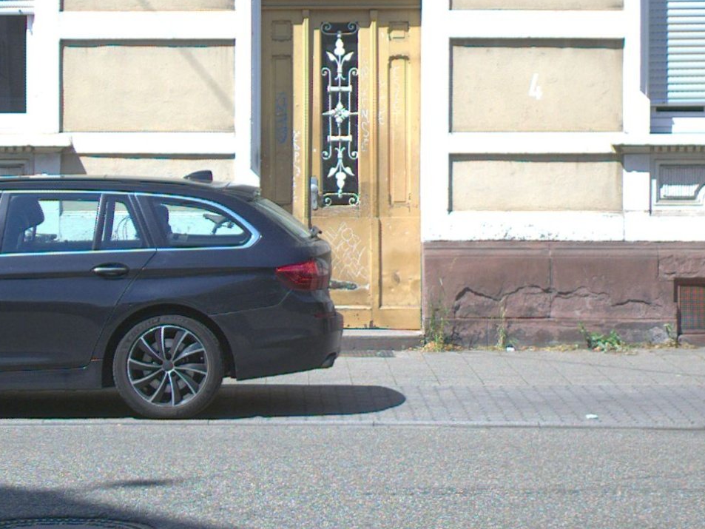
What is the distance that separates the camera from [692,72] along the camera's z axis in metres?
20.5

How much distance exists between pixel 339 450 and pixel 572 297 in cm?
687

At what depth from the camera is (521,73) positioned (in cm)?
2024

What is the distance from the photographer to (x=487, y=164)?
20.3 metres

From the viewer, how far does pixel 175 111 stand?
66.2ft

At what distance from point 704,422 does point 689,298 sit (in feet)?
15.1

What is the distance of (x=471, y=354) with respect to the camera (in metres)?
19.9

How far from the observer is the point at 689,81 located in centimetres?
2047

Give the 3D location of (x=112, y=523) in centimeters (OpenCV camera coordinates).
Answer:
(-100, 107, 1053)

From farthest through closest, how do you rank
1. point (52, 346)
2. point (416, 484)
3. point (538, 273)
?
point (538, 273) > point (52, 346) > point (416, 484)

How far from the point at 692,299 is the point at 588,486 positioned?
862 centimetres

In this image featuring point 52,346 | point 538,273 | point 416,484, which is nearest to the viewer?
point 416,484

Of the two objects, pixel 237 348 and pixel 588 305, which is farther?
pixel 588 305

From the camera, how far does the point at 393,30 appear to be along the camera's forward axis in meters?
20.5

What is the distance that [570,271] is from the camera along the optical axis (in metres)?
20.2

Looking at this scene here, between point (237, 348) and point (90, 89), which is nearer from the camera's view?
point (237, 348)

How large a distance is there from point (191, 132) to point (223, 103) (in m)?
0.34

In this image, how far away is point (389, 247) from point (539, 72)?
73.0 inches

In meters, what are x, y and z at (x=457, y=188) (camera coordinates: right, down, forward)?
(0.84, -0.61, 20.24)

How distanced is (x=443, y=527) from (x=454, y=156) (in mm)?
10055

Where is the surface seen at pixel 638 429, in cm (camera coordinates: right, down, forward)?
(172, 98, 1538)

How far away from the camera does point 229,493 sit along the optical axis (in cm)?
1135
